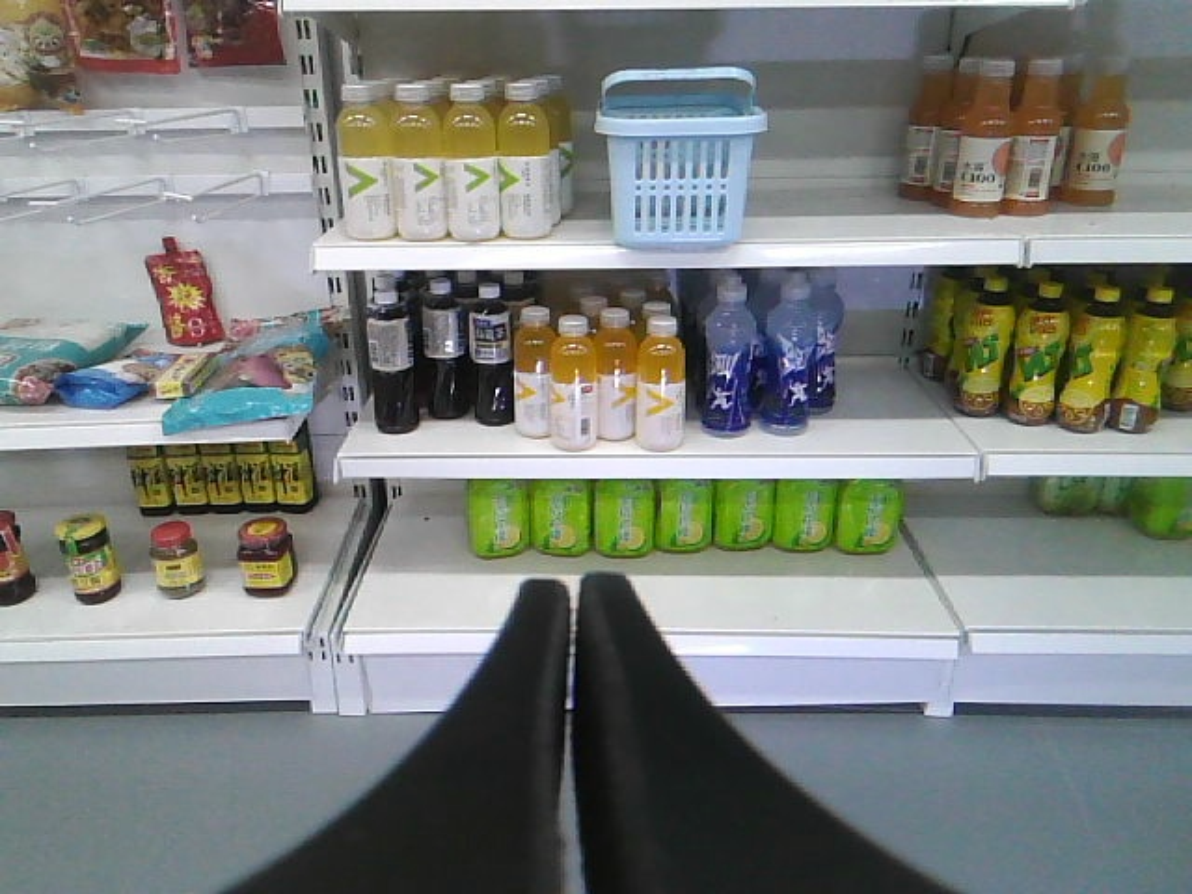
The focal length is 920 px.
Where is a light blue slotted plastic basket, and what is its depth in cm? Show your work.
Position in the image: (680, 159)
Edge pixels: (607, 161), (750, 155)
Size in pixels = √((750 - 607)² + (161 - 155)²) = 143 px
Real size ≈ 16.6 cm
Depth = focal length × real size / size in pixels = 920 × 16.6 / 143 = 106.8 cm
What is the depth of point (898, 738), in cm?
133.6
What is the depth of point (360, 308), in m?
1.516
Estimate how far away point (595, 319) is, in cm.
131.5
